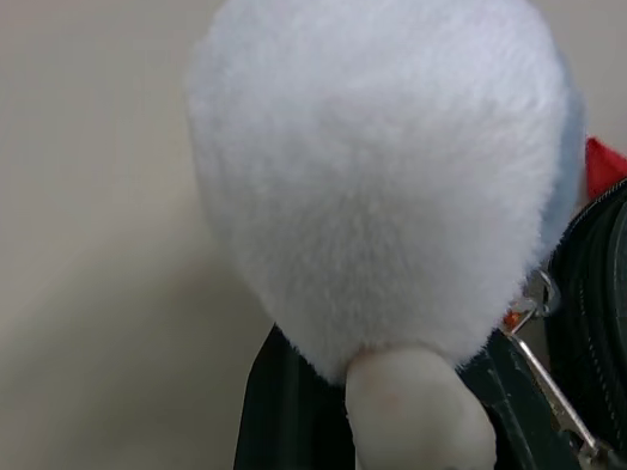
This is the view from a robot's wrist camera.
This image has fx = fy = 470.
The point at (372, 376) sits 2.3 inches from the camera.
In this photo, of the point at (613, 189) and the point at (300, 60), the one closer to the camera is the point at (300, 60).
The image puts the point at (503, 335) at a depth of 2.9 inches.
The distance from the camera to the point at (241, 435) is 2.5 inches.
The range from the camera to the point at (304, 347) is 2.5 inches.
